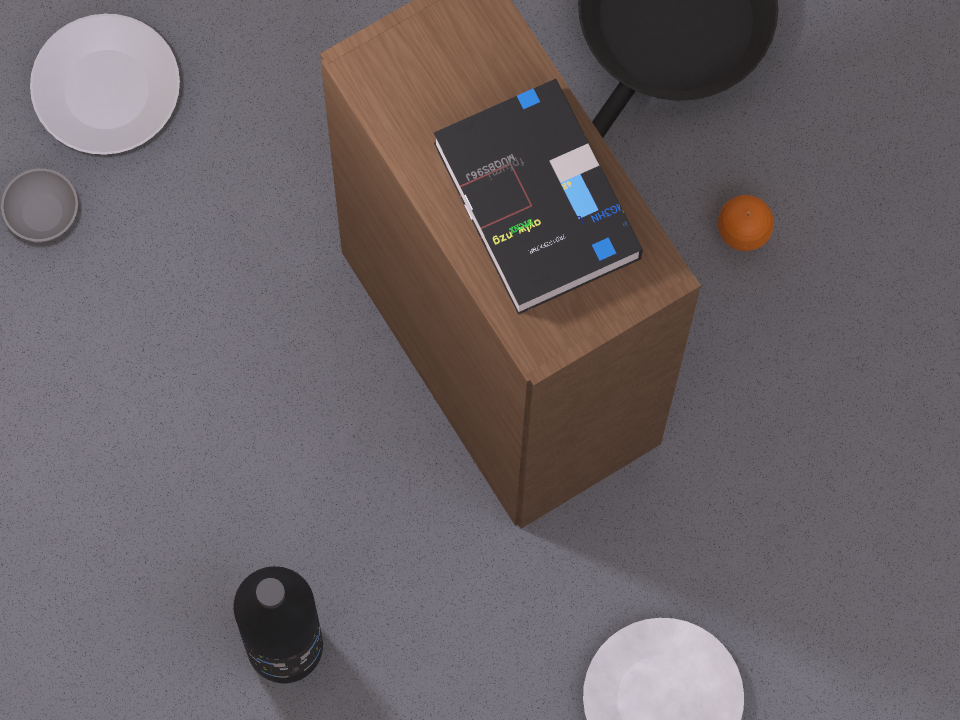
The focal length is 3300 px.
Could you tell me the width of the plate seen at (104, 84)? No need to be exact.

0.2 meters

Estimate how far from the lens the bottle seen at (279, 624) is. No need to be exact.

3.5 meters

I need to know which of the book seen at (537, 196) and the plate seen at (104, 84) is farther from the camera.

The plate

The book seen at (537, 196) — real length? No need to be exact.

0.2 meters

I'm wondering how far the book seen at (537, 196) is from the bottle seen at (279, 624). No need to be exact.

0.6 meters

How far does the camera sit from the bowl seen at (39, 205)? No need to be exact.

3.9 meters

